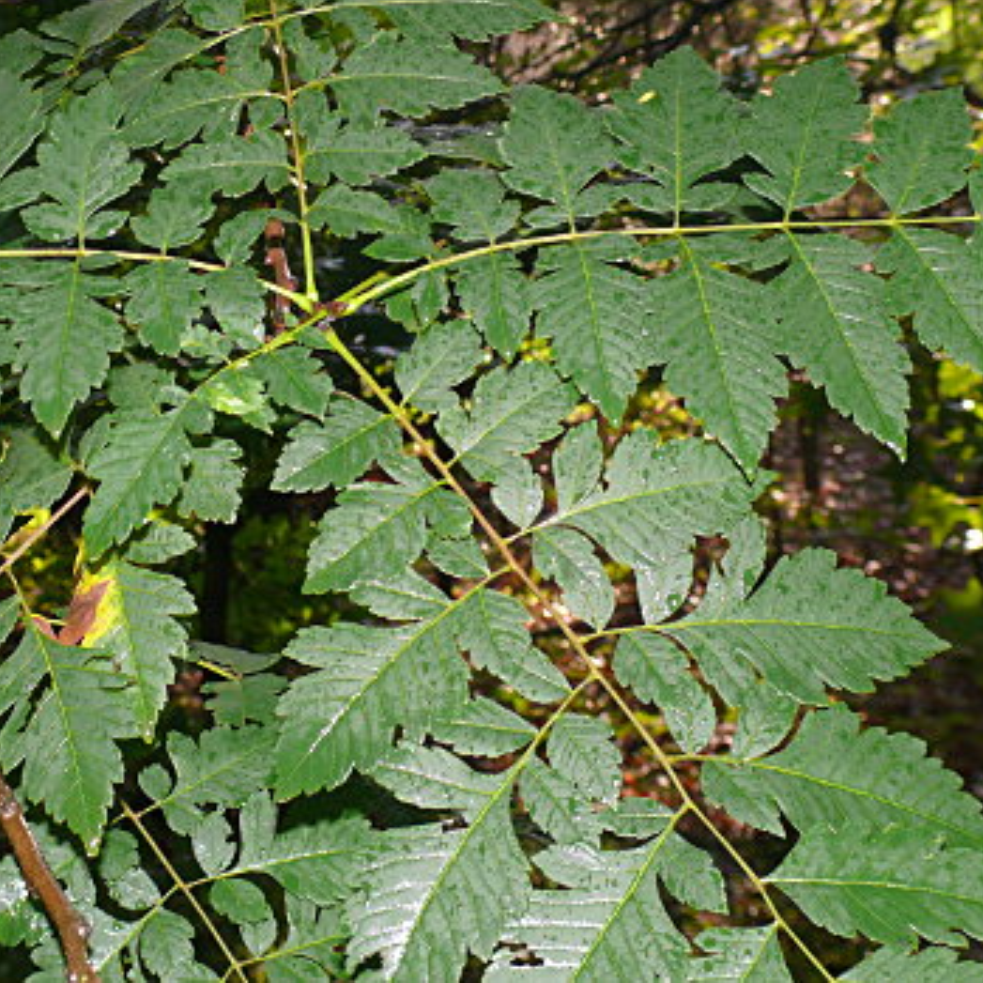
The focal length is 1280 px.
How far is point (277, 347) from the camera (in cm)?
40.9
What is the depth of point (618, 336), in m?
0.39
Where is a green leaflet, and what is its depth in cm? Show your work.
Position in the image: (852, 784)
Edge pixels: (705, 761), (981, 809)
Span in the image = √((981 − 705)² + (809 − 761)²) = 280 px
Real span ≈ 8.2 cm
Distance from the camera = focal length × real span / span in the image = 1280 × 8.2 / 280 = 37.5 cm
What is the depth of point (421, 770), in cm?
38.0
